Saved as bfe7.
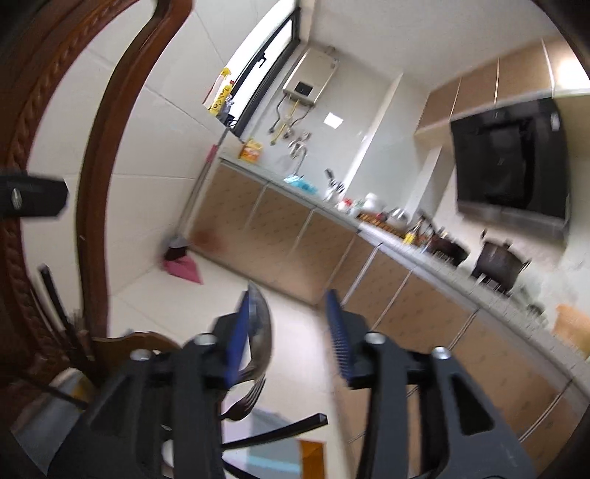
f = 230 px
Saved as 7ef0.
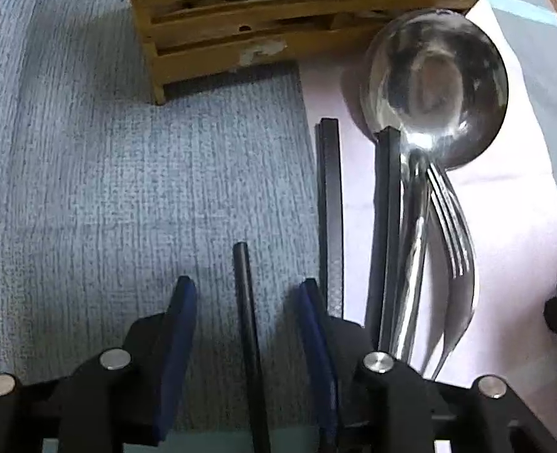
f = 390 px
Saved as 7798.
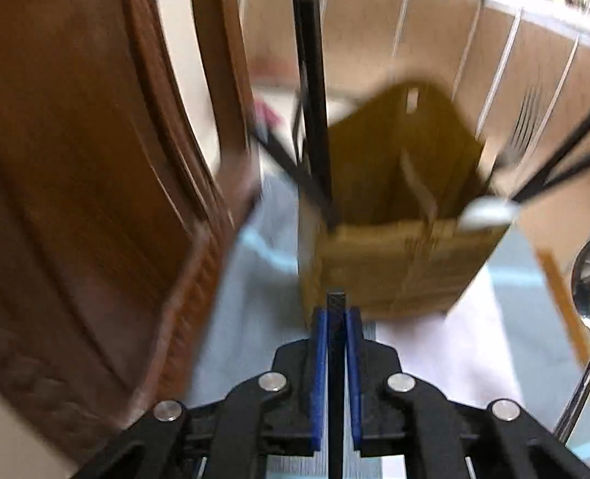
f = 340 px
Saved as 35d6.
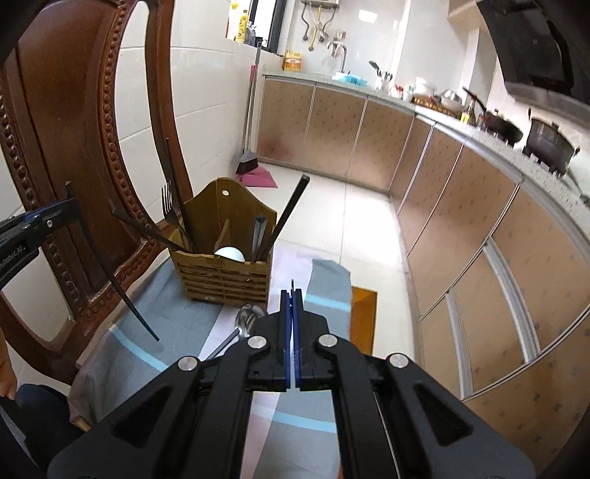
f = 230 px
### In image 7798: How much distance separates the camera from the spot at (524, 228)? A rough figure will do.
0.9 m

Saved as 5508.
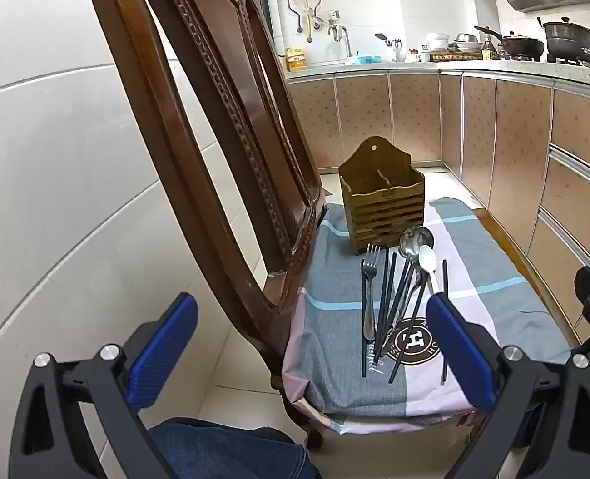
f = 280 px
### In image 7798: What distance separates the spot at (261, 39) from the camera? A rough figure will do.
1.4 m

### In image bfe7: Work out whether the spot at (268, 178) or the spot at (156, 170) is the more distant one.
the spot at (268, 178)

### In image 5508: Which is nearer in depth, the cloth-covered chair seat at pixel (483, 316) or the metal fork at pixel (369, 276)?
the cloth-covered chair seat

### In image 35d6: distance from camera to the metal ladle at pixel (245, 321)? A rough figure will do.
0.3 m

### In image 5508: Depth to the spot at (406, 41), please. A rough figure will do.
1.5 m

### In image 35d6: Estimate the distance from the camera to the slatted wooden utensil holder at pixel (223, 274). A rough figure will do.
0.3 m

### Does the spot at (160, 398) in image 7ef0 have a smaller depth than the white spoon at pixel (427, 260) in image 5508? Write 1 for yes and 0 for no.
1

